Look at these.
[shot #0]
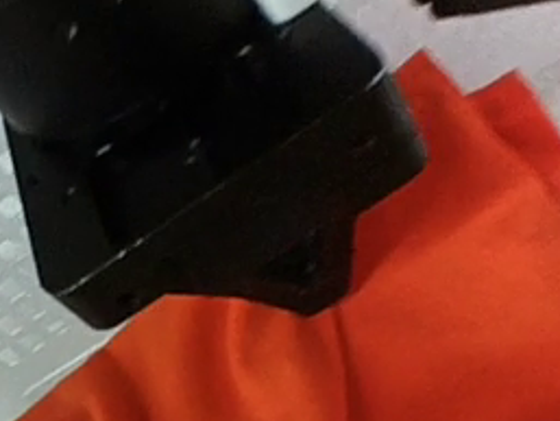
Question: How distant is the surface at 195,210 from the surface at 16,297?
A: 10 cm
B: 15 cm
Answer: B

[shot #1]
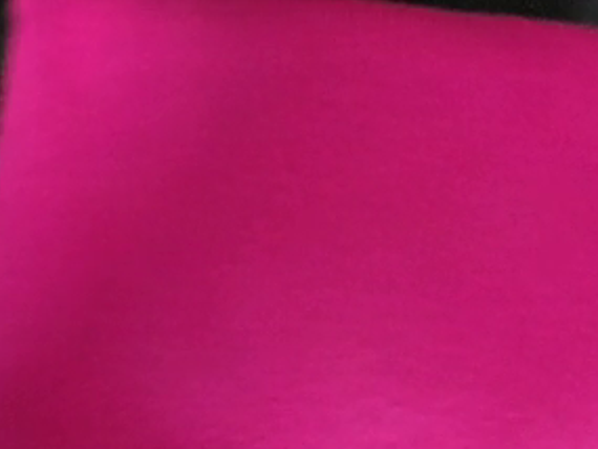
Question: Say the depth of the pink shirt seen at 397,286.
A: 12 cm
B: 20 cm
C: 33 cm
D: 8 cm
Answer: D

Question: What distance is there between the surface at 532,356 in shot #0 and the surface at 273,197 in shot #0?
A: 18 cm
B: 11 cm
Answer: B

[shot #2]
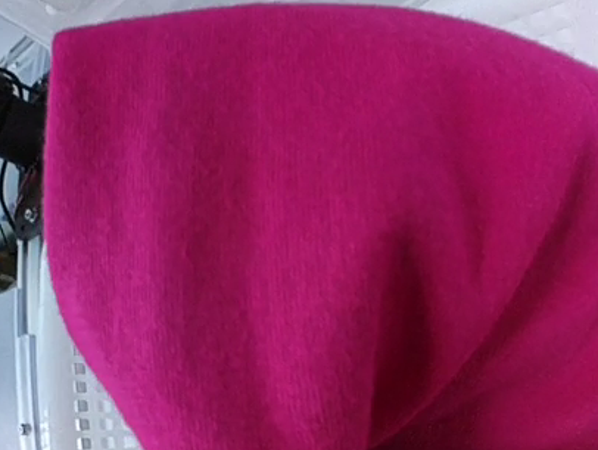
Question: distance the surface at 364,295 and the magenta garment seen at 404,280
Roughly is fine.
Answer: 1 cm.

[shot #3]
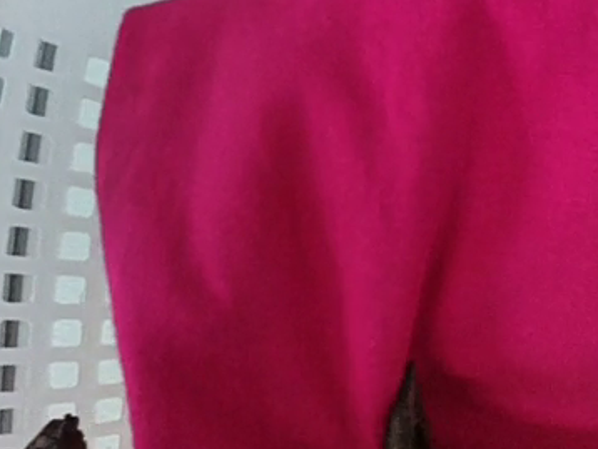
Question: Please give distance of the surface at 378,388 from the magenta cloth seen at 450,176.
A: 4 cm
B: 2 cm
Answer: A

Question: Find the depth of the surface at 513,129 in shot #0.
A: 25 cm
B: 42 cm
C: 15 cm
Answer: A

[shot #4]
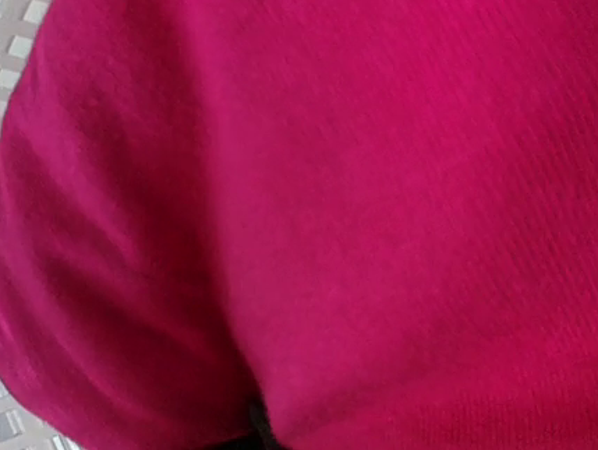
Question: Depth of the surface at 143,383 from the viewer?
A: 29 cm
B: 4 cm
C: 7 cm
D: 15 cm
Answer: C

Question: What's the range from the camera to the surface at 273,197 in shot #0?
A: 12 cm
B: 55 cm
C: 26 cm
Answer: A

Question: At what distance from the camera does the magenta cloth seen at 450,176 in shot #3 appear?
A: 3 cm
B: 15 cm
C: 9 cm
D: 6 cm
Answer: C

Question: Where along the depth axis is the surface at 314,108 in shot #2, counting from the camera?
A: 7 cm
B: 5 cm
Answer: A

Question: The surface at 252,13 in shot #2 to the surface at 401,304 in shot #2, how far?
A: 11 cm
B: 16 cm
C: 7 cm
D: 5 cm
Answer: D

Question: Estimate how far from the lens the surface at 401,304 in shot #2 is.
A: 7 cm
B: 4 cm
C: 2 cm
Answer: A

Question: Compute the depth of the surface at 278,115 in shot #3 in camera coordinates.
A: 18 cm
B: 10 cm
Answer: B

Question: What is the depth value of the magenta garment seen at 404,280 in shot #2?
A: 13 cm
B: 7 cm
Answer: B

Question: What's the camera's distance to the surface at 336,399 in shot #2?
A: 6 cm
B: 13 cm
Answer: A

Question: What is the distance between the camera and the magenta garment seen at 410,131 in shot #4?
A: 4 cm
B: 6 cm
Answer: A

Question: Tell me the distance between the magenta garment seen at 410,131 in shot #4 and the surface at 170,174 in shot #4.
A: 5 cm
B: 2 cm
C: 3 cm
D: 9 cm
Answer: C

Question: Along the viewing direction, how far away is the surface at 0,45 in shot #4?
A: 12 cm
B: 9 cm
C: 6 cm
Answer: B

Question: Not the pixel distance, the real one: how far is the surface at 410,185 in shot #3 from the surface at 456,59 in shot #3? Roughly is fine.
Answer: 2 cm.

